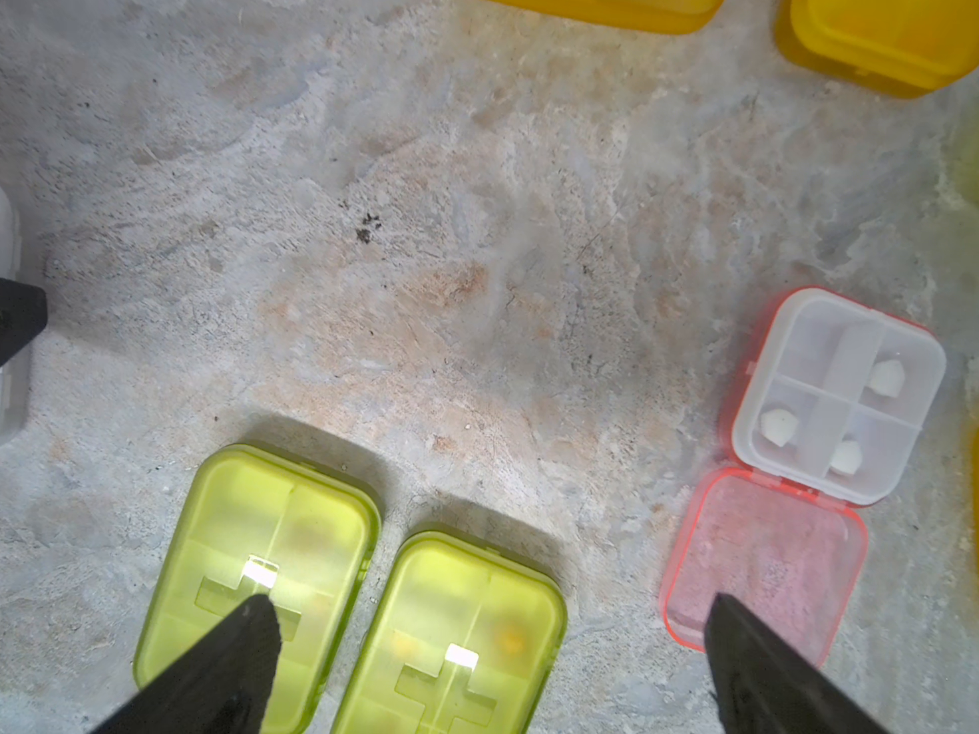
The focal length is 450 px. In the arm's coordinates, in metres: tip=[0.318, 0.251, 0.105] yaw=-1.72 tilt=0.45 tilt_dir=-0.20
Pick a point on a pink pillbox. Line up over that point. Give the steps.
Pink pillbox: pixel (832, 391)
Going straight down, the gripper lands at: (480, 485)
Error right in the image ≈ 0.143 m
Error up in the image ≈ 0.038 m
Image right, in the arm's axes = (cos(yaw), sin(yaw)) = (cos(-1.72), sin(-1.72)) = (-0.149, -0.989)
Image up, in the arm's axes = (-sin(yaw), cos(yaw)) = (0.989, -0.149)
Move = error right · image right + error up · image up = 0.143 · (-0.149, -0.989) + 0.038 · (0.989, -0.149) = (0.016, -0.147) m
New position = tip + move = (0.318, 0.251) + (0.016, -0.147) = (0.334, 0.104) m
Length of the move = √(0.016² + (-0.147)²) = 0.148 m
Lined up before the move (within 0.02 m)? 0.148 ≥ 0.02, so no
